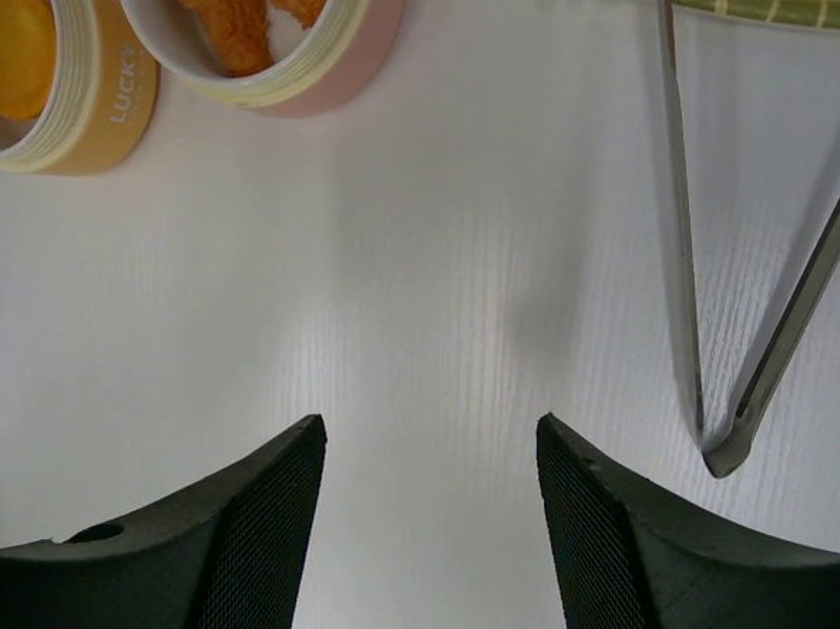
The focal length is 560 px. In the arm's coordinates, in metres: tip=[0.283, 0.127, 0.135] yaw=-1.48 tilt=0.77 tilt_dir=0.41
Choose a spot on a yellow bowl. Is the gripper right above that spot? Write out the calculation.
Yellow bowl: pixel (86, 107)
Going straight down, the gripper lands at: (506, 353)
Offset right in the image ≈ -0.192 m
Offset up in the image ≈ 0.114 m
Image right, in the arm's axes = (cos(yaw), sin(yaw)) = (cos(-1.48), sin(-1.48)) = (0.091, -0.996)
Image up, in the arm's axes = (-sin(yaw), cos(yaw)) = (0.996, 0.091)
Move = offset right · image right + offset up · image up = -0.192 · (0.091, -0.996) + 0.114 · (0.996, 0.091) = (0.096, 0.202) m
New position = tip + move = (0.283, 0.127) + (0.096, 0.202) = (0.379, 0.329) m
Length of the move = √(0.096² + 0.202²) = 0.224 m
Lined up (within 0.02 m)? 0.224 ≥ 0.02, so no
